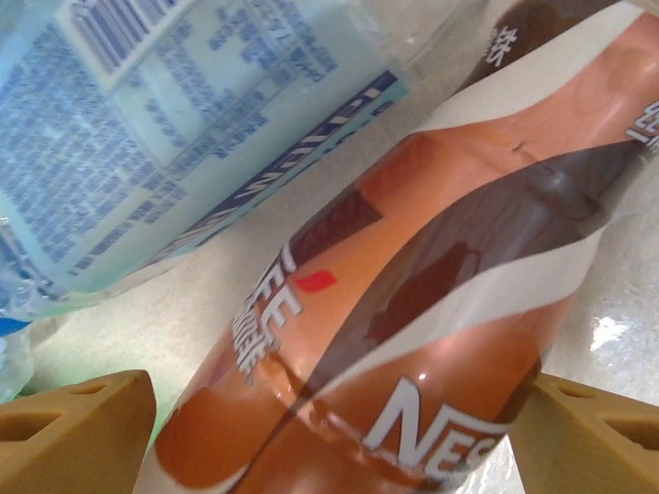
* **d_depth(the spot at pixel (597, 382), the spot at pixel (324, 134)):** 1 in
* **more distant: the spot at pixel (494, 144) or the spot at pixel (624, 380):** The spot at pixel (624, 380)
* **true distance the spot at pixel (494, 144) to the brown-labelled bottle near (431, 288):** 1 in
* **the brown-labelled bottle near (431, 288) depth (from camera):** 2 in
* **nearer the camera, the spot at pixel (96, 312) or the spot at pixel (206, 418):** The spot at pixel (206, 418)
* **the spot at pixel (324, 134) distance from the spot at pixel (624, 380):** 4 in
* **depth at the spot at pixel (596, 125):** 2 in
